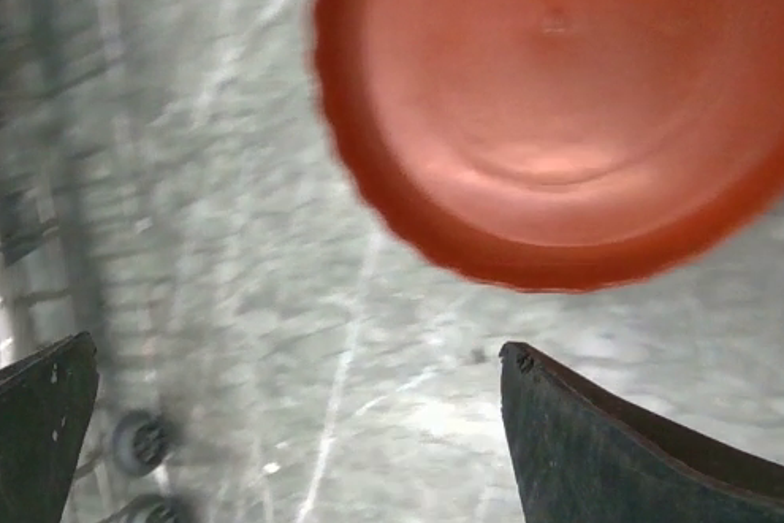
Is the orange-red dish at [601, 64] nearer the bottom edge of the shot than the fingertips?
no
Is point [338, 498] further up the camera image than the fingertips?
no
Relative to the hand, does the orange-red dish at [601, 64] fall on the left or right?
right
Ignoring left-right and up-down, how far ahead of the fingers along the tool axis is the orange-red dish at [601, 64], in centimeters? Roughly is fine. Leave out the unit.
11
